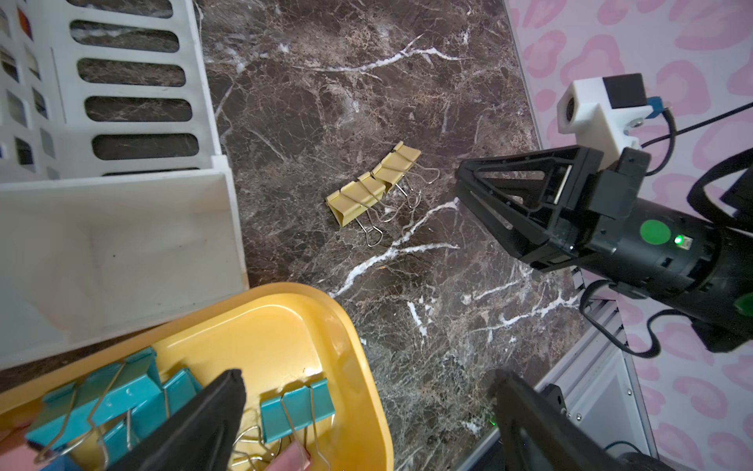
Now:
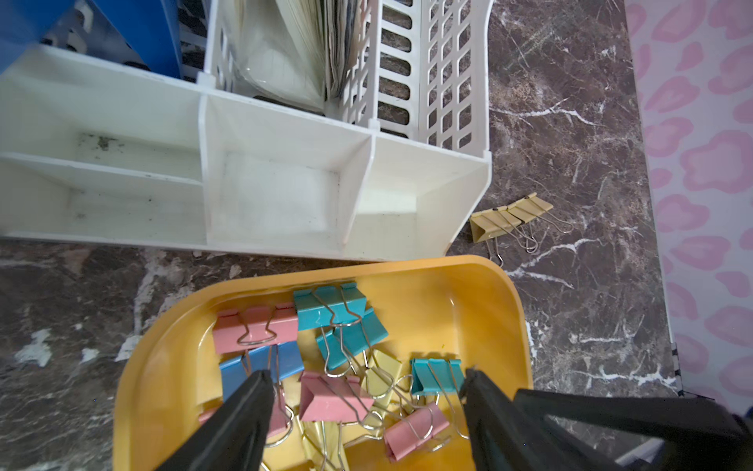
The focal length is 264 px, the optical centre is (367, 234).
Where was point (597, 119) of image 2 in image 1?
[463, 52]
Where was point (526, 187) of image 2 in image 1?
[384, 153]
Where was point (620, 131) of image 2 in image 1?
[491, 60]
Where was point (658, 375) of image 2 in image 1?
[560, 299]
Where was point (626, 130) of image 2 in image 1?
[498, 58]
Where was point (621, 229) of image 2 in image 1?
hidden
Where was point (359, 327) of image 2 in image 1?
[161, 400]
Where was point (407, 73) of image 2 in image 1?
[176, 48]
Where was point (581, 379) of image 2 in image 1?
[481, 336]
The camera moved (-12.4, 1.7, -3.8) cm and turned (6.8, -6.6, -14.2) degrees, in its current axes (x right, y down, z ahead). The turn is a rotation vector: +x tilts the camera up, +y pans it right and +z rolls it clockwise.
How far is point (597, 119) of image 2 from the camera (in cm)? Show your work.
In image 1: (463, 52)
Lens distortion: small, but non-square pixels can throw off triangulation
Estimated depth ≈ 37.5 cm
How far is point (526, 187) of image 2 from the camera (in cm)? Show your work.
In image 1: (384, 153)
Lens distortion: small
Corrected for the turn = (384, 153) rotated by (-6.8, 6.6, 14.2) degrees = (429, 195)
Shift in x = 429 - 526 = -97 px
Pixels from centre = 429 - 367 = 62 px
Depth = (focal length · move right - pixels from centre · move ahead) / shift = (264 · (-12.4) - 62 · (-3.8)) / (-97) = (-3273.6 - (-235.6)) / (-97) = -3038 / (-97) = 31.3 cm
